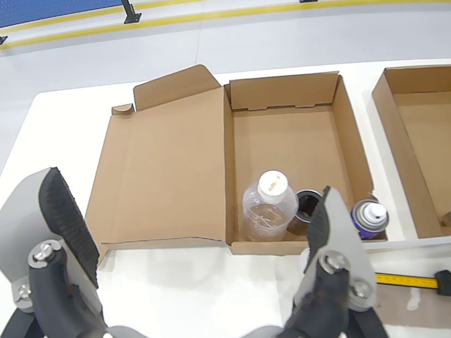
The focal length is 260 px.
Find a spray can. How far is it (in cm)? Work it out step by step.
Position in the image: (369, 218)
Edge pixels: (362, 200), (378, 235)
Apparent size = sqrt((378 - 362)^2 + (235 - 200)^2) = 38 px
Physical size: about 4.7 cm
Distance = focal length * physical size / apparent size = 260 * 4.7 / 38 = 32.2 cm
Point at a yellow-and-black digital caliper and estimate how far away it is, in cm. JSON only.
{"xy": [438, 280], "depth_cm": 34.7}
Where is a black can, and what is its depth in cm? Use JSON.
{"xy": [306, 206], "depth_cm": 38.0}
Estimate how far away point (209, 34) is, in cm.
199.8
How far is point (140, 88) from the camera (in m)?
0.534
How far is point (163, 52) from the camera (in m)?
1.969
